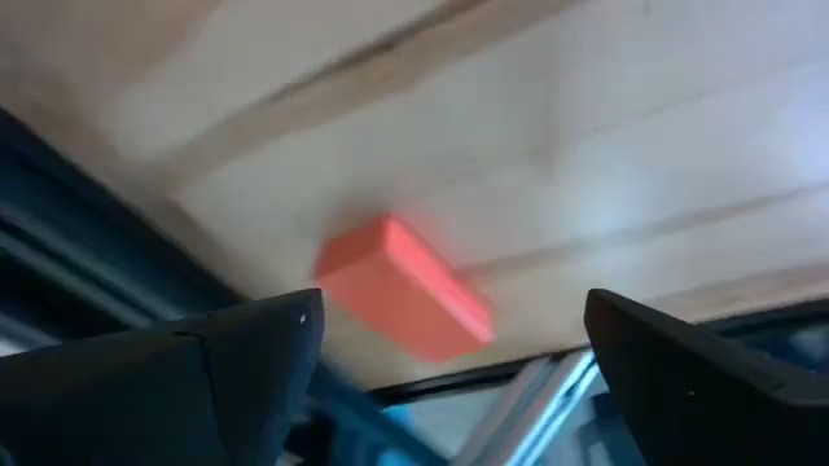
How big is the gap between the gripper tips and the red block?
0.039 m
